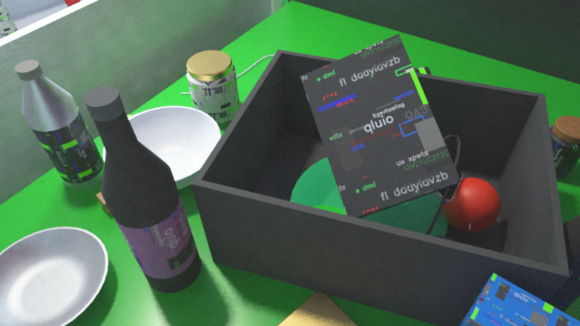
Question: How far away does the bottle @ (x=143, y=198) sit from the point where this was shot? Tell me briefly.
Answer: About 0.447 m.

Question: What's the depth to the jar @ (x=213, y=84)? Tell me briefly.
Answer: Close to 0.753 m.

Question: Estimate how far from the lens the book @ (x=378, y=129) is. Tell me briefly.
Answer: Looks like 0.506 m.

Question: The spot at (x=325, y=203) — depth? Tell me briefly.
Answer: Close to 0.674 m.

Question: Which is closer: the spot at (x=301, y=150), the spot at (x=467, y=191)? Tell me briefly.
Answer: The spot at (x=467, y=191), it seems.

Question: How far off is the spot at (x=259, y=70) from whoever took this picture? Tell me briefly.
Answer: 0.946 m.

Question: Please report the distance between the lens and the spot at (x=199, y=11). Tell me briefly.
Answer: 1.024 m.

